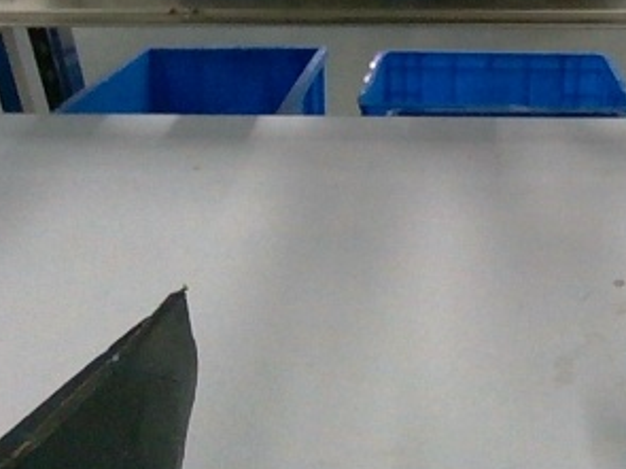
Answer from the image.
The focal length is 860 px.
[INFO] camera range to the surface at (162, 283): 46 centimetres
[INFO] depth to the surface at (397, 175): 52 centimetres
[INFO] farther of the surface at (238, 325) and the surface at (24, 450): The surface at (238, 325)
[INFO] distance the surface at (293, 329) to the surface at (162, 283): 8 centimetres
